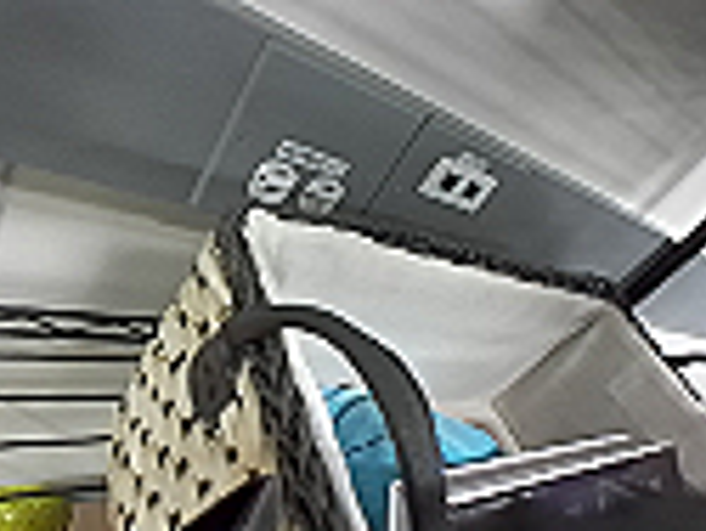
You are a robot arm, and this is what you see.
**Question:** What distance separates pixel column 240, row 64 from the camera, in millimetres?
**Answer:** Around 290 millimetres.

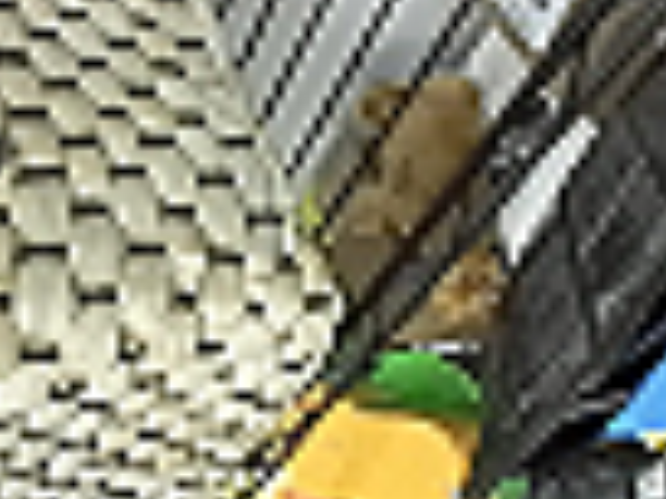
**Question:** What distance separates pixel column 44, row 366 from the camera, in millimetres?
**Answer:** Around 247 millimetres.

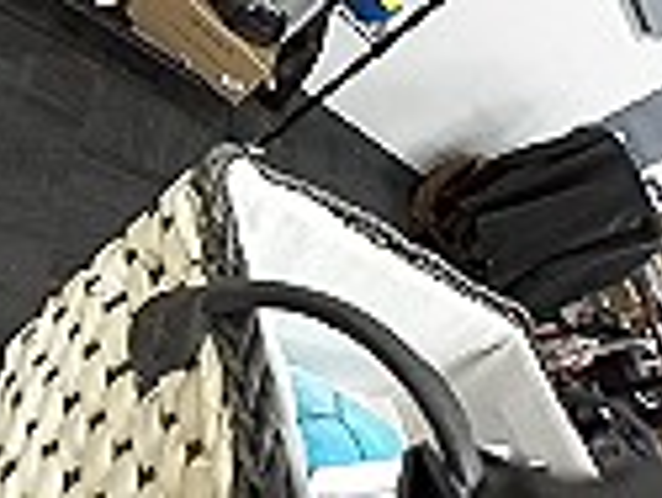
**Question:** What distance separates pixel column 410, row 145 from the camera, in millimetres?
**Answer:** Around 2097 millimetres.

